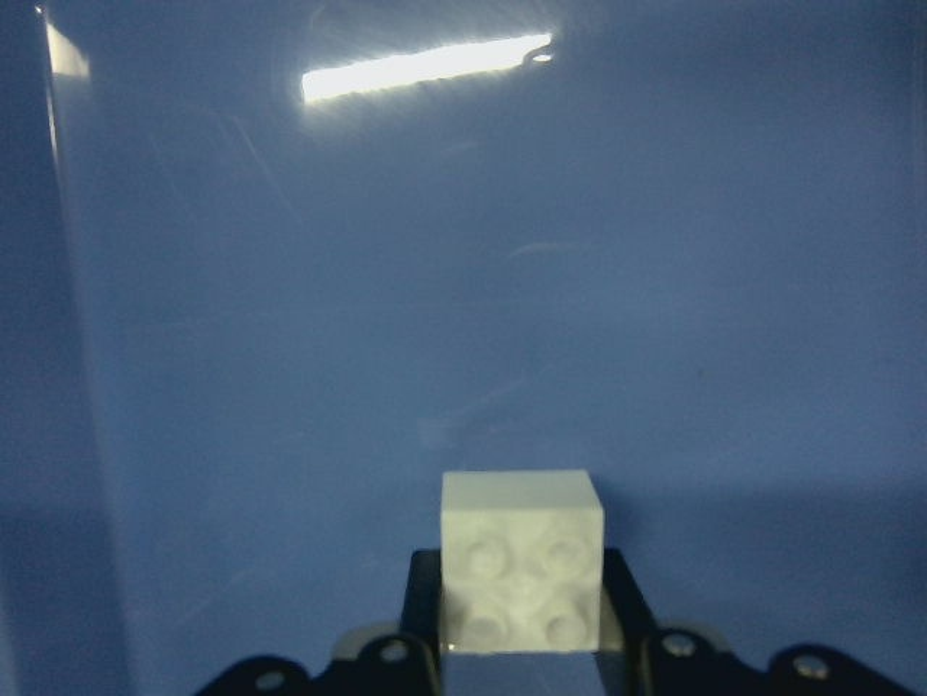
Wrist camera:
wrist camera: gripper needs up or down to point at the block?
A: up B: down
A
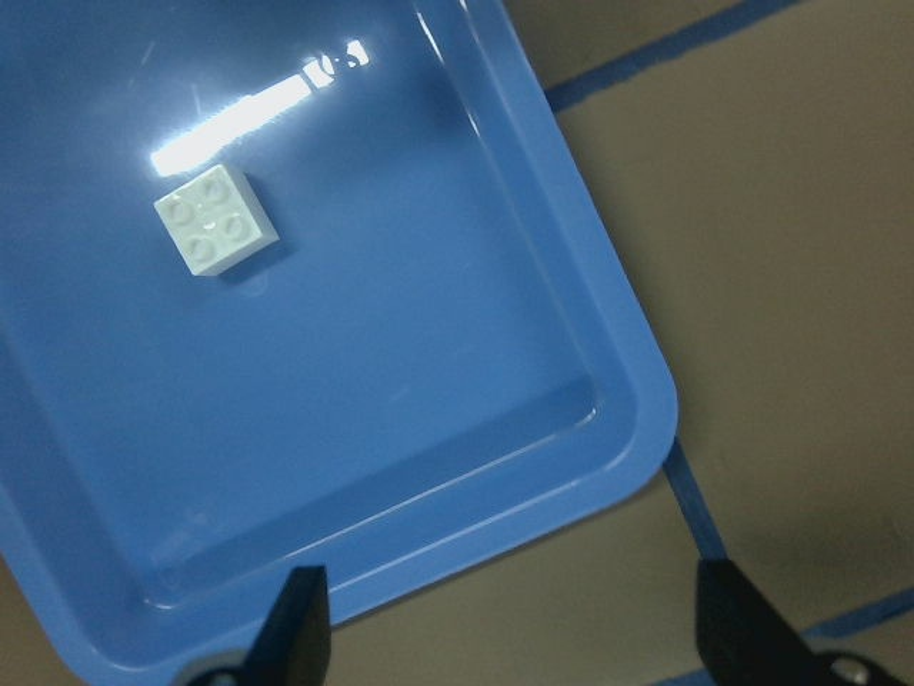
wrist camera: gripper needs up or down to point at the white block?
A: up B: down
A
